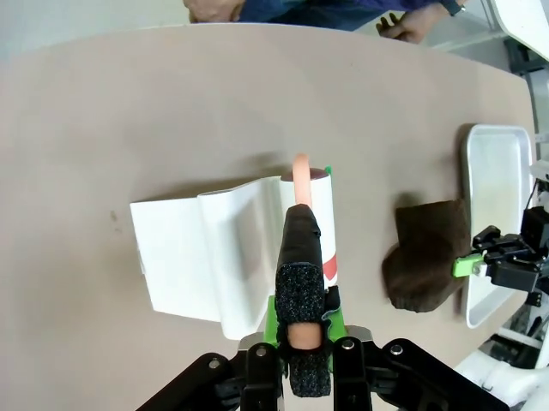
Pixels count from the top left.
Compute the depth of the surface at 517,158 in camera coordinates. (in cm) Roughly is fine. I'd say 53 centimeters.
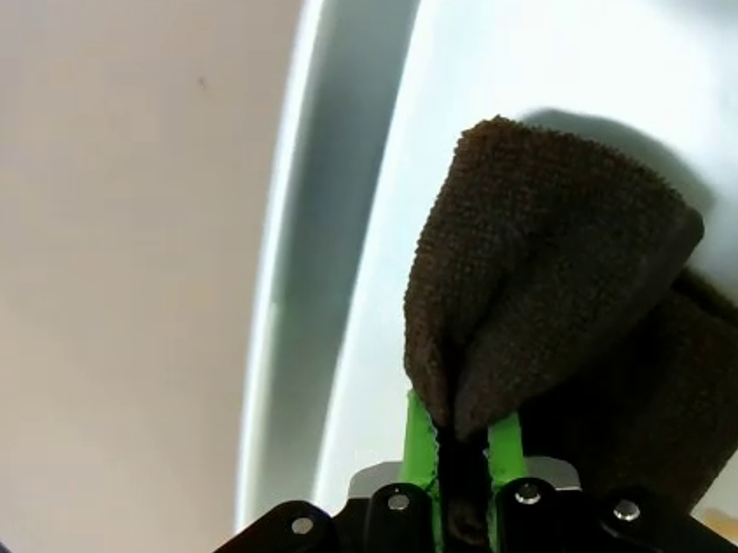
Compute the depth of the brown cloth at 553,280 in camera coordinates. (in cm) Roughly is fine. I'd say 12 centimeters.
